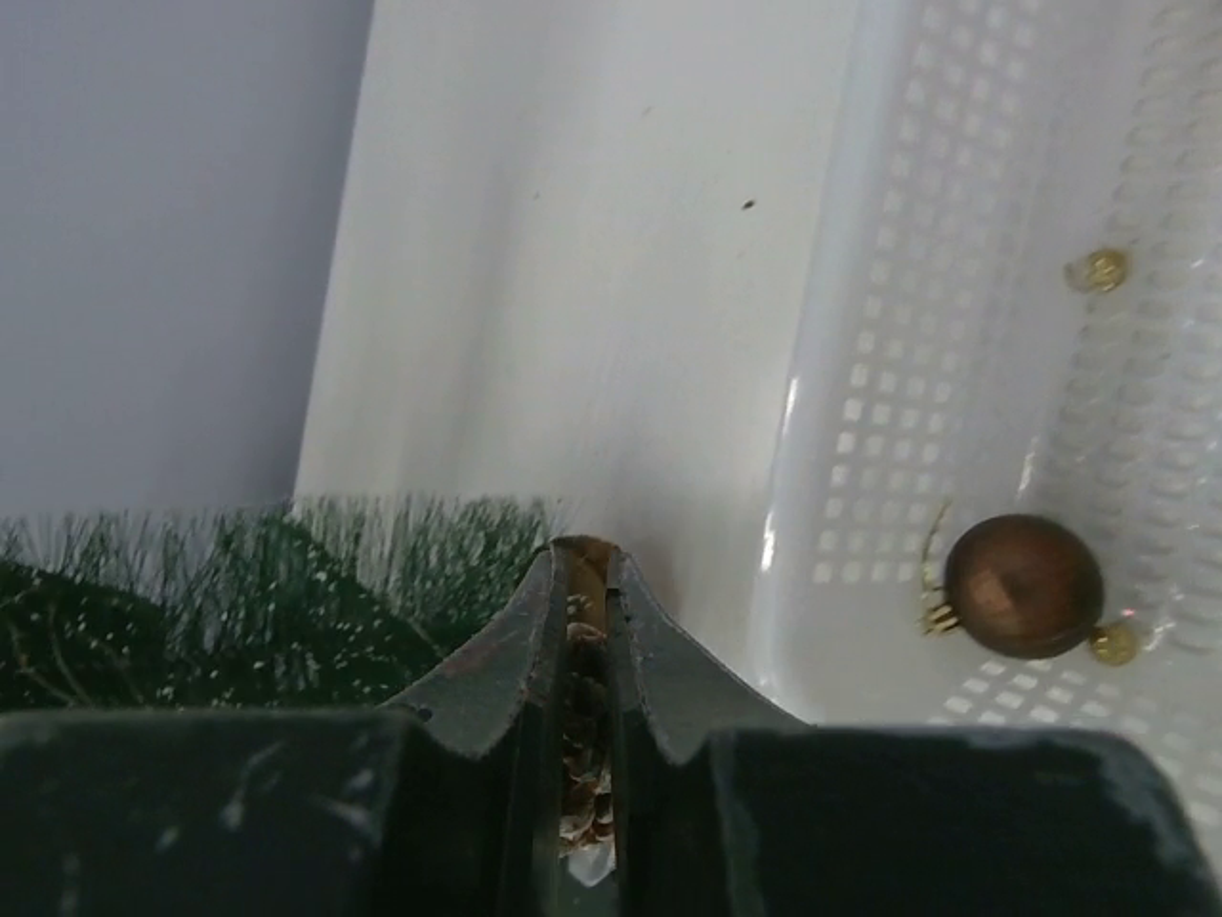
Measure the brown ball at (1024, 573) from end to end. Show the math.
True span ≈ 4.6 cm
Opposite edges: (1024, 514), (1024, 658)
Span in pixels = 658 - 514 = 144 px
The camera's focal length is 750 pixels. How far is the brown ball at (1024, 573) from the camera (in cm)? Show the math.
Depth = focal length × true span / span in pixels = 750 × 4.6 / 144 = 24.0 cm
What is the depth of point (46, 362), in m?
0.62
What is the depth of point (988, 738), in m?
0.03
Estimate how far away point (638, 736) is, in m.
0.07
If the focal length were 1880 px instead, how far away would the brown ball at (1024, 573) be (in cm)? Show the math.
Depth = focal length × true span / span in pixels = 1880 × 4.6 / 144 = 60.1 cm
